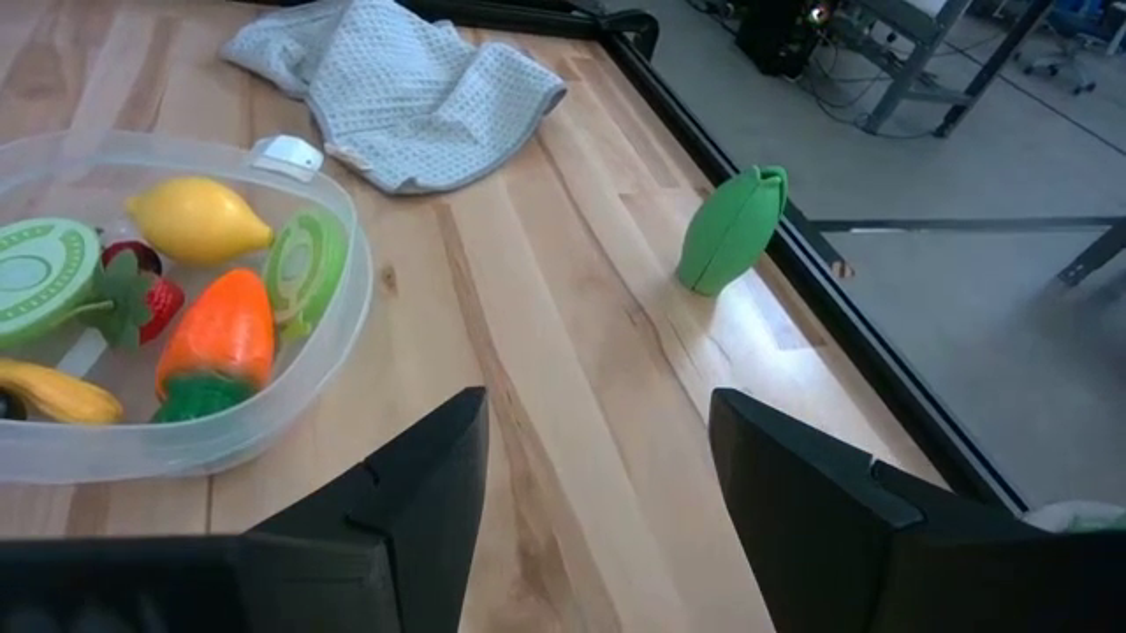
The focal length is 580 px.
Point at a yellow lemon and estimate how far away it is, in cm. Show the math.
Position in the image: (197, 222)
Opposite edges: (199, 178), (199, 264)
Apparent span = 264 − 178 = 86 px
Physical span ≈ 4.2 cm
Distance = focal length × physical span / apparent span = 580 × 4.2 / 86 = 28.3 cm
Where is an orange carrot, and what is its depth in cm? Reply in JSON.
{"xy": [220, 341], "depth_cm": 22.1}
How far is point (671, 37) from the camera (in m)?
3.380
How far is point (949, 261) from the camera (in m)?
2.405
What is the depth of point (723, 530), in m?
0.272
